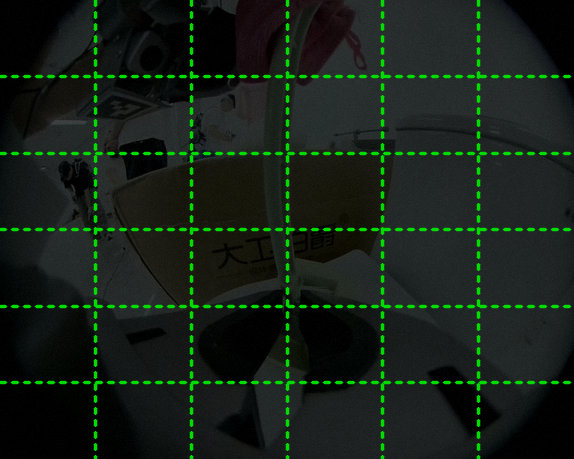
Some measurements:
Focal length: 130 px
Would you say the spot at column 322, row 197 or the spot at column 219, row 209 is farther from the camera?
the spot at column 322, row 197
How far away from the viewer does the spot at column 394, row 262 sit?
about 258 mm
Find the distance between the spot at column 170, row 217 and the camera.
about 258 mm
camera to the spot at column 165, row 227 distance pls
about 264 mm
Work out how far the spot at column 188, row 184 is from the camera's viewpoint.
about 240 mm
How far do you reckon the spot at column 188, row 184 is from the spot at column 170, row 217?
about 97 mm
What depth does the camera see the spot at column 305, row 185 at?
about 311 mm
